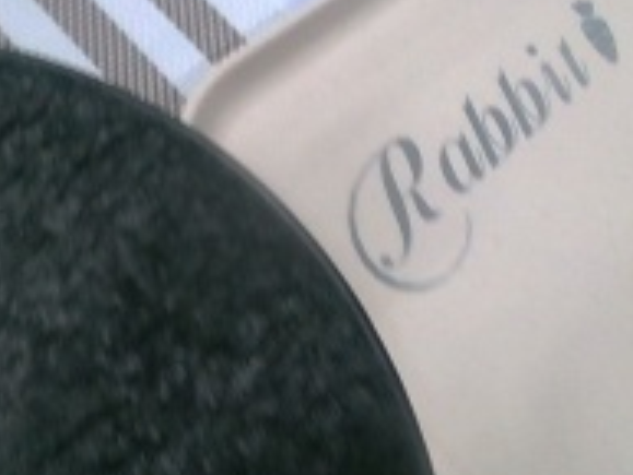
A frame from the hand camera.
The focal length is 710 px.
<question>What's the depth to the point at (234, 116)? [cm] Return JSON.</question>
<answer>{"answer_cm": 16.5}</answer>
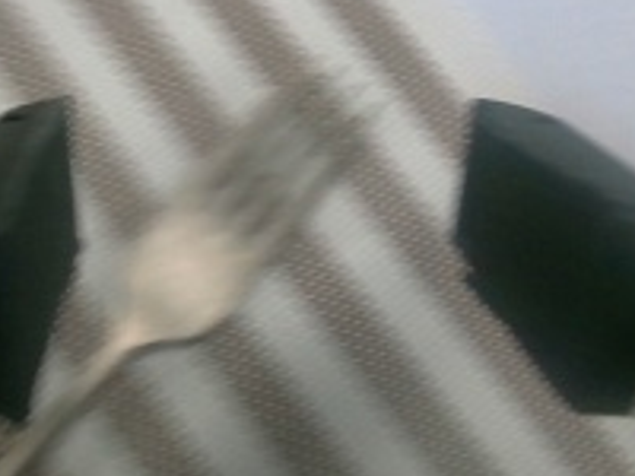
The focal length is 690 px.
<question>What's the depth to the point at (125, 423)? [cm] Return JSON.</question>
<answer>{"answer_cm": 12.7}</answer>
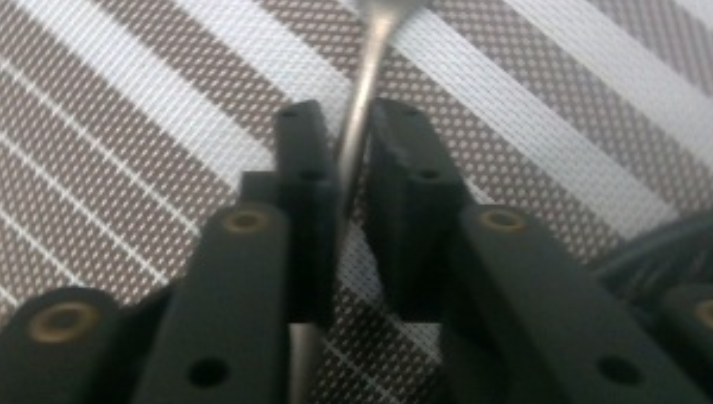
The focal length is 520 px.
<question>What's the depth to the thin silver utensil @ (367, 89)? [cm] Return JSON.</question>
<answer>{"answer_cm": 10.5}</answer>
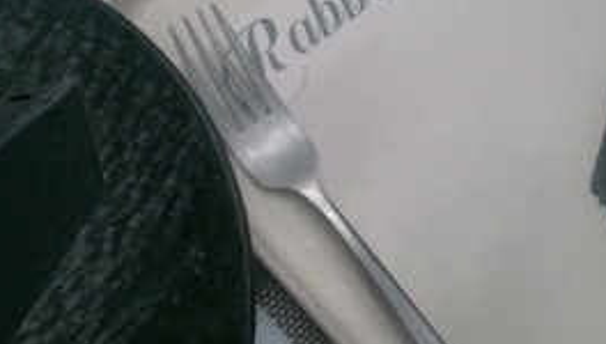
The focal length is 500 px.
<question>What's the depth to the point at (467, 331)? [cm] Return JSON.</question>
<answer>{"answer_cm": 15.8}</answer>
